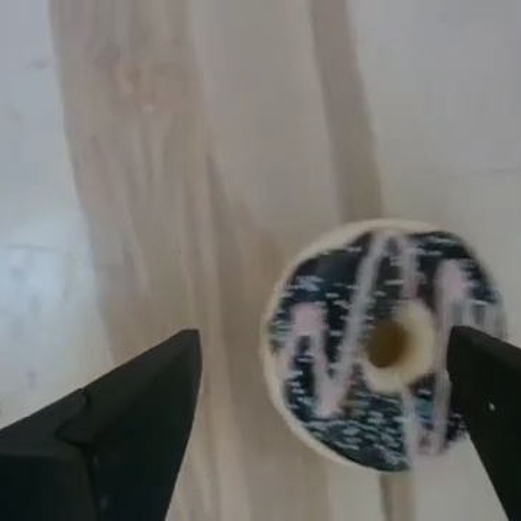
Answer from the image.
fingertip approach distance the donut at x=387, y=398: 2.8 cm
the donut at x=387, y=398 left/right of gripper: Right
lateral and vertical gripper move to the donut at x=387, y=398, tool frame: Right 2.1 cm, then down 3.4 cm
